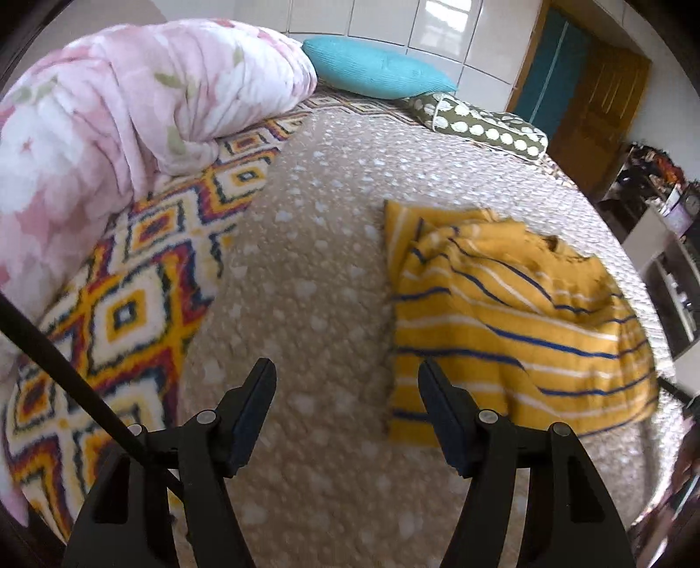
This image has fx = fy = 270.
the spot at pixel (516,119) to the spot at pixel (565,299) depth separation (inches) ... 14
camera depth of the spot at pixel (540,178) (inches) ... 21
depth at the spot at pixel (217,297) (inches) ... 8
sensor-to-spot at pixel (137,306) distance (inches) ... 7
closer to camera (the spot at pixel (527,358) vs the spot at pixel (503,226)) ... spot at pixel (527,358)
